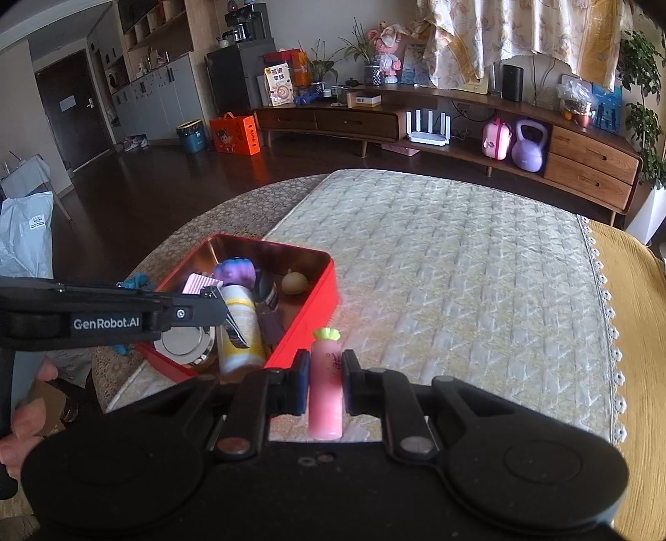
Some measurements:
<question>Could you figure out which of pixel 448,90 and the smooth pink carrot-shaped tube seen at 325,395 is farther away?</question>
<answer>pixel 448,90</answer>
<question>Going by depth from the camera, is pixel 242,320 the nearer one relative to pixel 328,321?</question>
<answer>yes</answer>
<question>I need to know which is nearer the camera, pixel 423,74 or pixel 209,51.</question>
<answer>pixel 423,74</answer>
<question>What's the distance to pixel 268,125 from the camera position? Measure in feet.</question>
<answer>6.9 ft</answer>
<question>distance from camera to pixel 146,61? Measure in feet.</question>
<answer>8.9 ft</answer>
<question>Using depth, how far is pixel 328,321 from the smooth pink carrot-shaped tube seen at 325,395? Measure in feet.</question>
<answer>0.7 ft</answer>
